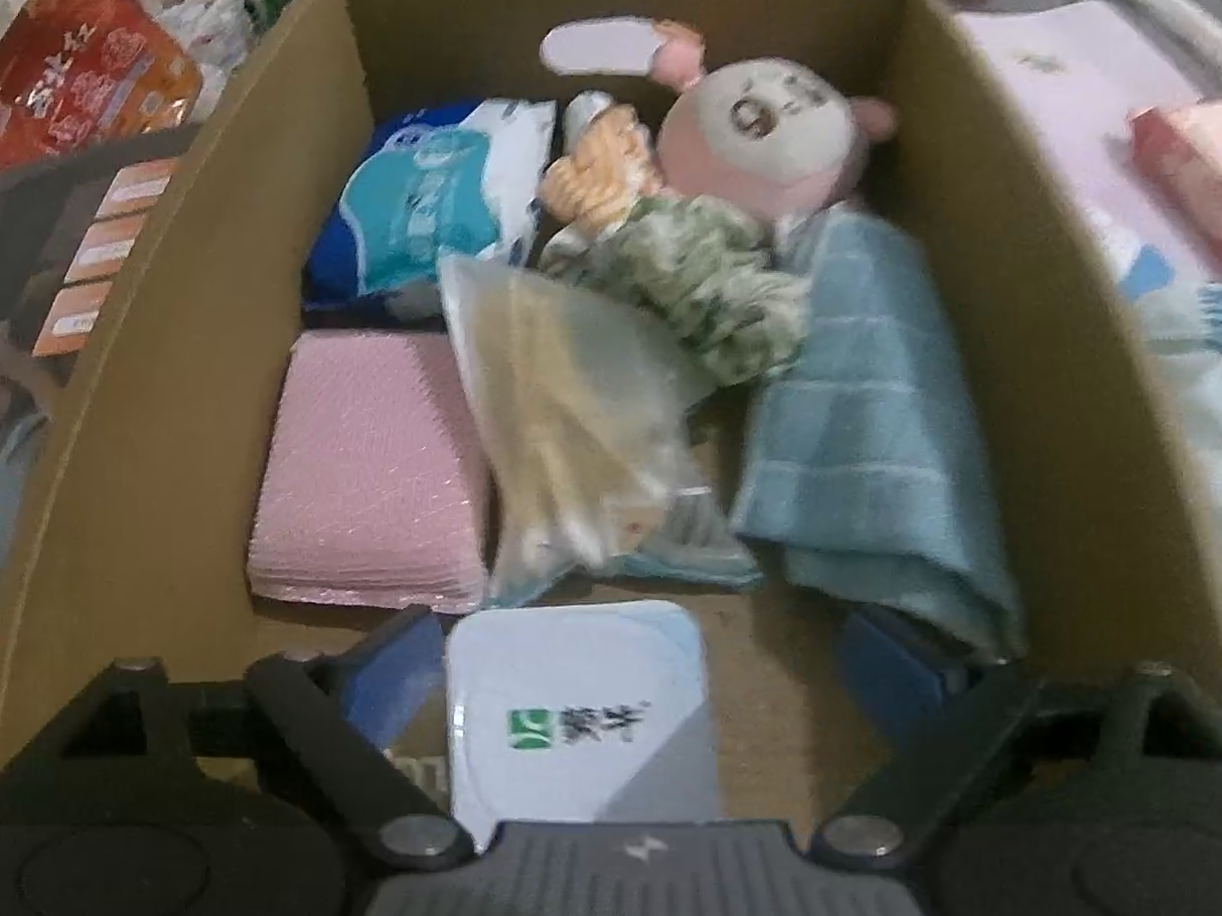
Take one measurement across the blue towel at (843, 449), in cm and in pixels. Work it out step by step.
Physical span: about 8.5 cm
Edge pixels: (741, 475), (975, 417)
Span in the image = sqrt((975 - 741)^2 + (475 - 417)^2) = 241 px
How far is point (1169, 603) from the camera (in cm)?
15.4
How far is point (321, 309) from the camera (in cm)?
27.6
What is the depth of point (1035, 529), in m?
0.215
